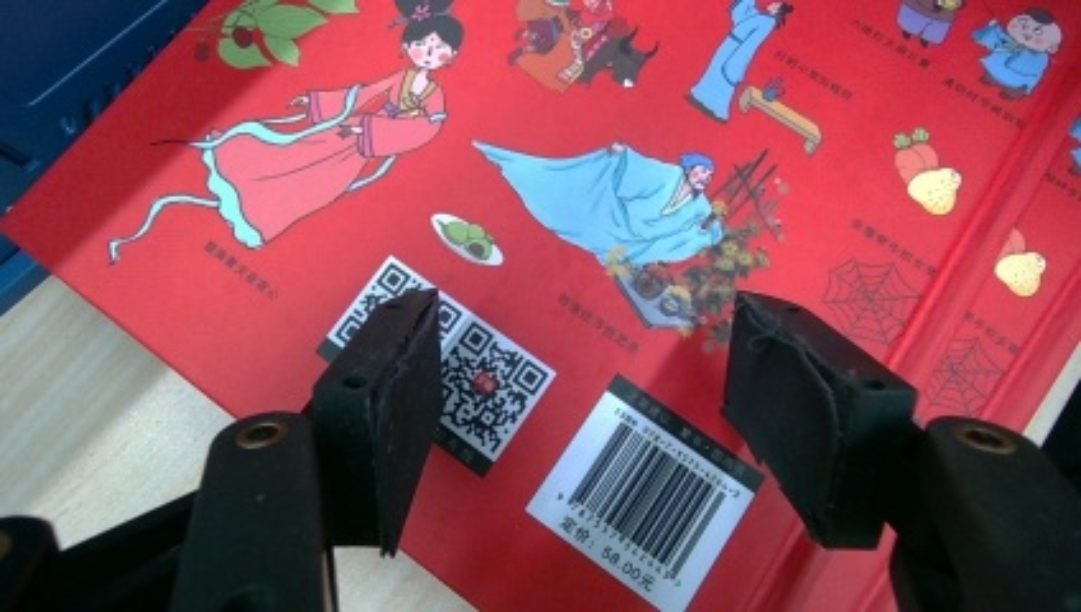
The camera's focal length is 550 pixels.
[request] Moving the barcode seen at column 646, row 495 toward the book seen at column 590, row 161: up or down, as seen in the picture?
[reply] Up.
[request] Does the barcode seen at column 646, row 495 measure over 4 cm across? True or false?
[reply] False.
